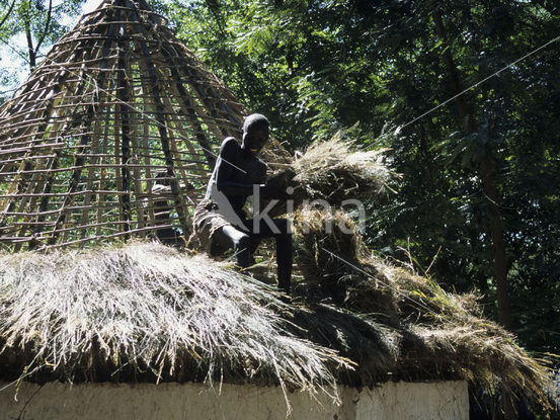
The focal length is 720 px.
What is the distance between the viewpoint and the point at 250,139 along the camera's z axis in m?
5.53

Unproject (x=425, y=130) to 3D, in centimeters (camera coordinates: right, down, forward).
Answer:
(220, -121, 1085)

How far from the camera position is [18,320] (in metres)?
4.17

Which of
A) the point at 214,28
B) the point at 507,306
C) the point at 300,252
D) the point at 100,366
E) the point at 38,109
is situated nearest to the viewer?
the point at 100,366

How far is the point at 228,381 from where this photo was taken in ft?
14.7

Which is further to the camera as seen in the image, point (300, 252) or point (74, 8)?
point (74, 8)

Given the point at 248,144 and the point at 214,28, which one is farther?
the point at 214,28

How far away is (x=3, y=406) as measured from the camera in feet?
15.4

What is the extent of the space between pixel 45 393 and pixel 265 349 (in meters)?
1.58

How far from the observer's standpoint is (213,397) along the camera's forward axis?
15.7 feet

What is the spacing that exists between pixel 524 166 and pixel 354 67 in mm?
3533

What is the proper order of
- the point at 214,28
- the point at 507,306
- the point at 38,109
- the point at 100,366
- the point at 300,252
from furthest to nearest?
the point at 214,28
the point at 507,306
the point at 38,109
the point at 300,252
the point at 100,366

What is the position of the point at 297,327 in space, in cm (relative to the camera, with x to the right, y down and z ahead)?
(11, 75, 459)

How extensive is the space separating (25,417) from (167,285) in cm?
129

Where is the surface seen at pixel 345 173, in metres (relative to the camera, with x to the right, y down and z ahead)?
(0.49, -0.27, 5.29)

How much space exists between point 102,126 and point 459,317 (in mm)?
3880

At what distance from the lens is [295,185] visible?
17.5 ft

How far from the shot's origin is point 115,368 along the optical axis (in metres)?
4.52

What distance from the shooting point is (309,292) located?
5456 millimetres

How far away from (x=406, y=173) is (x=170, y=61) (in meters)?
4.39

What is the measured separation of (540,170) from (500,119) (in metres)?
0.89

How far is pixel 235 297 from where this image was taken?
4.49 m

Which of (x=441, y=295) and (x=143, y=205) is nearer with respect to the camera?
(x=441, y=295)
